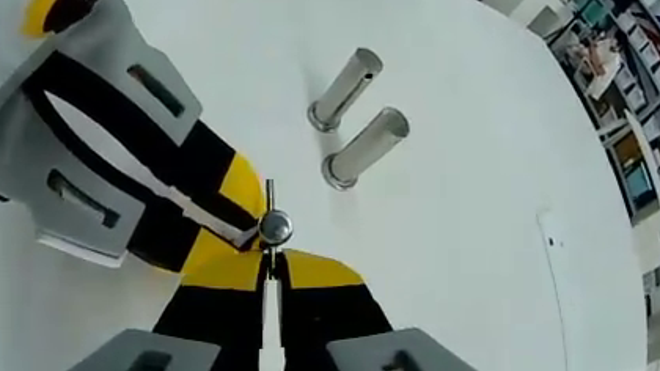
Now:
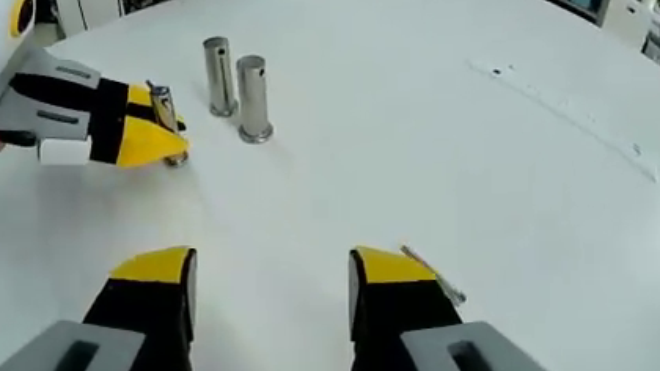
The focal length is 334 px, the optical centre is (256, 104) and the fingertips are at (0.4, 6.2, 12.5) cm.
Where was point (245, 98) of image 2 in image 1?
[363, 146]
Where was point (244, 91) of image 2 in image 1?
[368, 142]
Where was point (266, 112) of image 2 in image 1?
[366, 167]
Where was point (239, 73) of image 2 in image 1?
[379, 125]
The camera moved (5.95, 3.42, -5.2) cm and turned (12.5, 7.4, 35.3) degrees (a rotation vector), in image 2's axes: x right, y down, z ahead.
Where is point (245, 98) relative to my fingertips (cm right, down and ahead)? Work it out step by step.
Same point in image 1: (363, 146)
Lens distortion: small
With the camera's turn undone = (363, 146) rotated by (-12.5, -7.4, -35.3) degrees = (348, 158)
Shift in x = 348 - 245 = 103 px
Pixels from centre = 348 - 256 = 92 px
Depth = (focal length * move right - pixels from centre * move ahead) / shift = (334 * 5.95 - 92 * (-5.2)) / 103 = (1987.3 - (-478.4)) / 103 = 2465.7 / 103 = 23.9 cm
Right of the camera = (x - centre x) * depth / focal length = (245 - 256) * 23.9 / 334 = -0.8 cm
Down from the camera = (y - centre y) * depth / focal length = (98 - 104) * 23.9 / 334 = -0.4 cm
Offset = (right, down, depth) - fingertips = (-0.8, -0.4, 23.9) - (0.4, 6.2, 12.5) = (-1.2, -6.6, 11.4) cm
Would closing now pinch that exact spot? no
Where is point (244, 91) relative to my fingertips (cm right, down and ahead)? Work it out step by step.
Same point in image 1: (368, 142)
Lens distortion: small
With the camera's turn undone = (368, 142) rotated by (-12.5, -7.4, -35.3) degrees = (349, 152)
Shift in x = 349 - 244 = 105 px
Pixels from centre = 349 - 256 = 93 px
Depth = (focal length * move right - pixels from centre * move ahead) / shift = (334 * 5.95 - 93 * (-5.2)) / 105 = (1987.3 - (-483.6)) / 105 = 2470.9 / 105 = 23.5 cm
Right of the camera = (x - centre x) * depth / focal length = (244 - 256) * 23.5 / 334 = -0.8 cm
Down from the camera = (y - centre y) * depth / focal length = (91 - 104) * 23.5 / 334 = -0.9 cm
Offset = (right, down, depth) - fingertips = (-0.8, -0.9, 23.5) - (0.4, 6.2, 12.5) = (-1.2, -7.1, 11.0) cm
Would closing now pinch that exact spot? no
